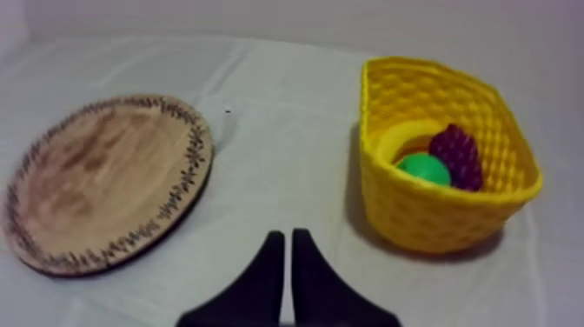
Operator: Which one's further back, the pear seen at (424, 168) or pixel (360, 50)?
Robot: Pixel (360, 50) is further.
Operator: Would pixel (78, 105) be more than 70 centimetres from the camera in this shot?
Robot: Nope.
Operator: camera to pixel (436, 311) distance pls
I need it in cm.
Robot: About 25.8 centimetres.
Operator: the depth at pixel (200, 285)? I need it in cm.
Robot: That's 27.1 centimetres.
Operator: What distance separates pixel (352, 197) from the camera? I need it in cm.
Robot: Somewhere near 35.1 centimetres.
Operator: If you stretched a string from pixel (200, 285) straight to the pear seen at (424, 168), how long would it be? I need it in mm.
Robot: Close to 233 millimetres.
